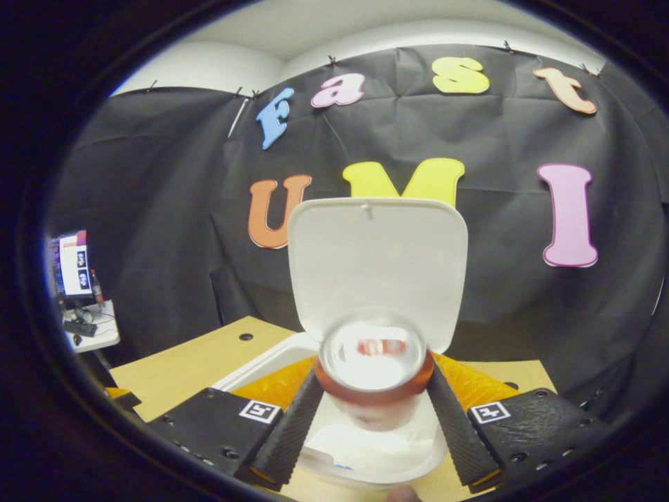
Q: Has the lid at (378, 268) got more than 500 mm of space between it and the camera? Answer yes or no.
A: no
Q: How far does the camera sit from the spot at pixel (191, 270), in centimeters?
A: 95.5 cm
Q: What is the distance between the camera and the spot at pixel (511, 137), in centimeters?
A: 37.3 cm
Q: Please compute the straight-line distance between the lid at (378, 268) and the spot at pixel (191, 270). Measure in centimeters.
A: 107.1 cm
